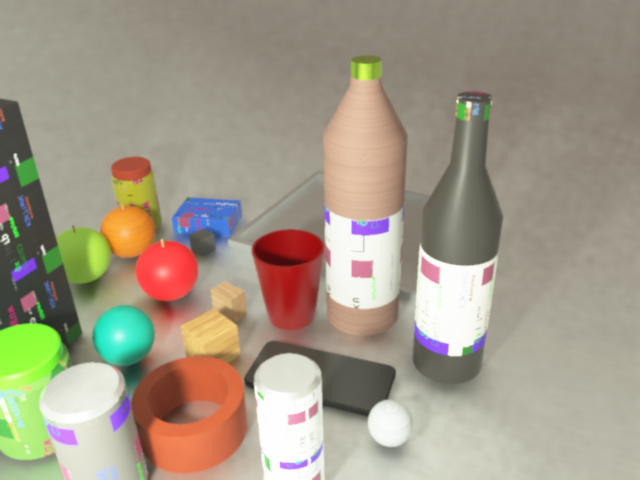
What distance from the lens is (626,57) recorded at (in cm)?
169.8

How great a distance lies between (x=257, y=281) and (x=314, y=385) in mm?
365

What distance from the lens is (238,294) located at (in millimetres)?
758

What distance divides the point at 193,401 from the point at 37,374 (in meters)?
0.163

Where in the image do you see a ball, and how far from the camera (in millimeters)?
[390,423], 580 millimeters

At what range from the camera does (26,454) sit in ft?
1.933

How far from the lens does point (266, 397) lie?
0.485m

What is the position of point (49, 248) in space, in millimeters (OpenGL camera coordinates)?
(-292, -9, -683)

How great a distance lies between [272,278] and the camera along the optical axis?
708mm

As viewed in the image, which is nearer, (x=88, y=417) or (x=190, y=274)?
(x=88, y=417)

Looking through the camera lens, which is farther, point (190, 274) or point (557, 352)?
point (190, 274)

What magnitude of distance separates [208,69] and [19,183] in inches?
44.71

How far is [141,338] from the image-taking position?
0.681 m

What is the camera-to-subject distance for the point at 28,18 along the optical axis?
7.551ft

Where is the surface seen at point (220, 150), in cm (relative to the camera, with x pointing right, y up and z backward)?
(-19.2, 17.3, -122.3)

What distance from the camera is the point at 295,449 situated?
50.9cm

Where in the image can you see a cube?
(202, 242)

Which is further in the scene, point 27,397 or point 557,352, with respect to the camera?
point 557,352

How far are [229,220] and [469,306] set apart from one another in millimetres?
431
